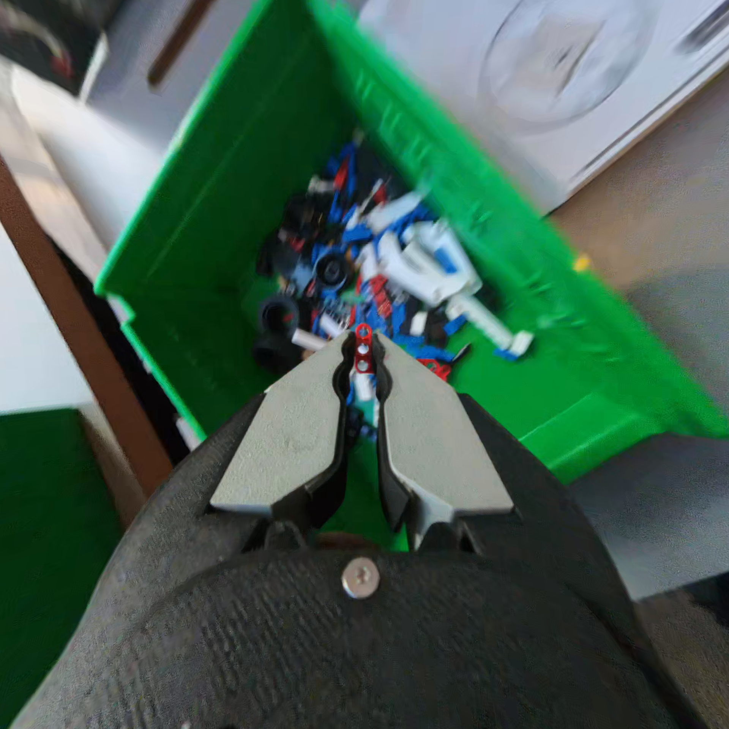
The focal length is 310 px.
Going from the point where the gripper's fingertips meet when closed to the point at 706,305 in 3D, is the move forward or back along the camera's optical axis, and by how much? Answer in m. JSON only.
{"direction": "forward", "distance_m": 0.037}

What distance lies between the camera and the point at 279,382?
0.327 feet

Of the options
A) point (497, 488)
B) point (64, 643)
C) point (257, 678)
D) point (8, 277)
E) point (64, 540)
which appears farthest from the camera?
point (8, 277)

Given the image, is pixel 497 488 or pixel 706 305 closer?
pixel 497 488

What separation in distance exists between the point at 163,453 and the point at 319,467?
0.927 ft

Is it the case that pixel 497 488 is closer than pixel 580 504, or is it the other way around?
pixel 497 488

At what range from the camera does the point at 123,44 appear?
297 millimetres

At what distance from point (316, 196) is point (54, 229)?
1.095 feet

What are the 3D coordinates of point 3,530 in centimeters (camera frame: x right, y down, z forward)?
(-23.7, 10.9, 20.1)

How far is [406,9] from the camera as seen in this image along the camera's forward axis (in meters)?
0.21

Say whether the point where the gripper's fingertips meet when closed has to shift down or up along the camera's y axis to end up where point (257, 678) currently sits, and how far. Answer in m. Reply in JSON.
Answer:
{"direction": "down", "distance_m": 0.056}

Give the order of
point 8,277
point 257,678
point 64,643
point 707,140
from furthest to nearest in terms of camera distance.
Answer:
point 8,277 → point 64,643 → point 707,140 → point 257,678

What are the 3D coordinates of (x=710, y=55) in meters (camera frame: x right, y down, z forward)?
(0.176, -0.157, 0.155)

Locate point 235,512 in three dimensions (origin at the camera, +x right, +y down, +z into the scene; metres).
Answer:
(-0.027, 0.031, 0.063)

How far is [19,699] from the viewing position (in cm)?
17.5

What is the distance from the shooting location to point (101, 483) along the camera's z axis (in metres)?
0.27

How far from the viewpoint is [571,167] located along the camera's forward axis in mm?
182

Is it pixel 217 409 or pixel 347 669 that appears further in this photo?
pixel 217 409

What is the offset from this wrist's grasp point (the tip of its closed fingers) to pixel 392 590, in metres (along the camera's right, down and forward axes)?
(0.005, 0.051, -0.104)

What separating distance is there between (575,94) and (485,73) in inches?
2.31

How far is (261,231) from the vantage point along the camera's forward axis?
0.854 ft

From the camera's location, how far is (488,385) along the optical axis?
0.762 feet

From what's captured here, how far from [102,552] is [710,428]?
0.39 m

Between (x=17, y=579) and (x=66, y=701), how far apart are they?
258 millimetres

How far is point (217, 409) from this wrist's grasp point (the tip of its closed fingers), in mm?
127

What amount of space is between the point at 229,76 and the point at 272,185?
0.07 m

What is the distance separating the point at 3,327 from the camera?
0.30m
